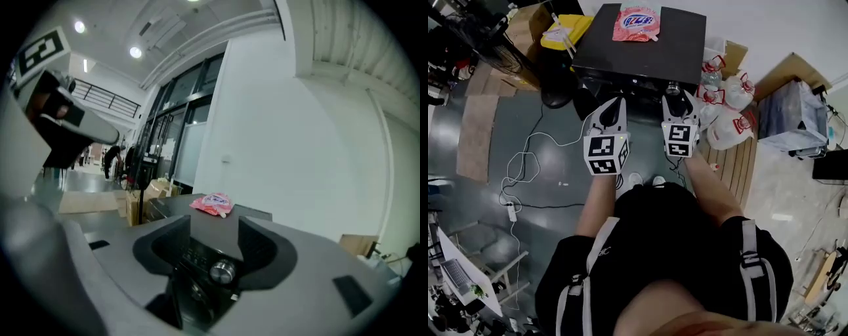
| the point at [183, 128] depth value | 2.016m |
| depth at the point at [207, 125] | 1.258m |
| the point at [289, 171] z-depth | 0.732m |
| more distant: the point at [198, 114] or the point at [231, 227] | The point at [198, 114] |
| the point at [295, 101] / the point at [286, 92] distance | 0.161m |
